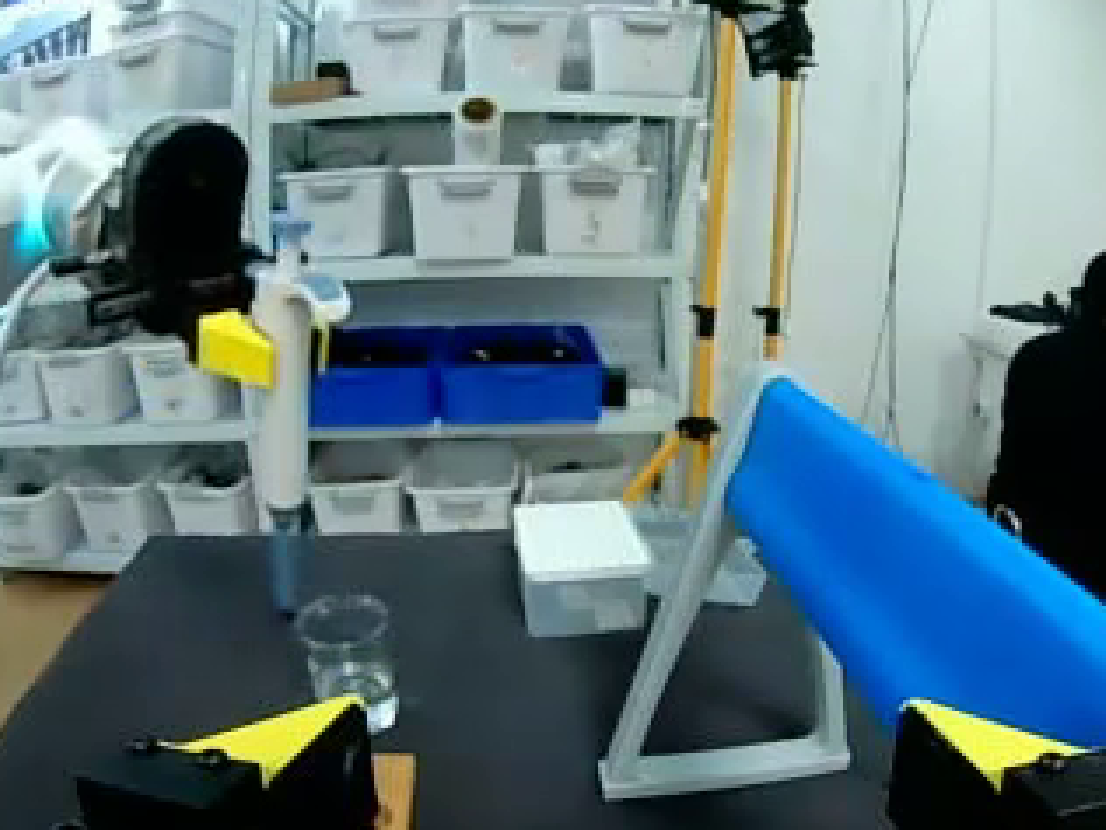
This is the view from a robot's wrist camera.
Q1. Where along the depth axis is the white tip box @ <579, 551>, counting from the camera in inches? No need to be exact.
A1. I'd estimate 24 in.

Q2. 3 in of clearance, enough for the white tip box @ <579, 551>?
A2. no

